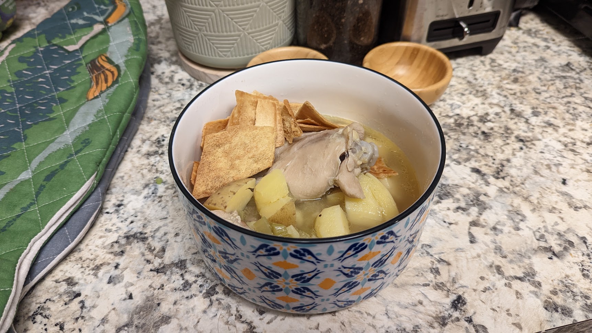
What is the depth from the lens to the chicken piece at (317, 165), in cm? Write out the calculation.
Edge pixels: (274, 158), (377, 158)
Real size across the view: about 6.2 cm
Size in the image = 377 - 274 = 103 px
Focal length: about 400 px
Distance = focal length * real size / size in the image = 400 * 6.2 / 103 = 24.1 cm
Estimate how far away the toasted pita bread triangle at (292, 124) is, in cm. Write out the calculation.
Edge pixels: (283, 100), (300, 136)
Real size across the view: about 2.6 cm
Size in the image = sqrt((300 - 283)^2 + (136 - 100)^2) = 40 px
Distance = focal length * real size / size in the image = 400 * 2.6 / 40 = 26.0 cm
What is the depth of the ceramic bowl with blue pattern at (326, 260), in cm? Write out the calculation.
Edge pixels: (168, 160), (444, 160)
Real size across the view: about 13.8 cm
Size in the image = 444 - 168 = 276 px
Distance = focal length * real size / size in the image = 400 * 13.8 / 276 = 20.0 cm
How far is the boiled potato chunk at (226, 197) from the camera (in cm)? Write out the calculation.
Edge pixels: (203, 203), (255, 185)
Real size across the view: about 3.1 cm
Size in the image = sqrt((255 - 203)^2 + (203 - 185)^2) = 55 px
Distance = focal length * real size / size in the image = 400 * 3.1 / 55 = 22.5 cm
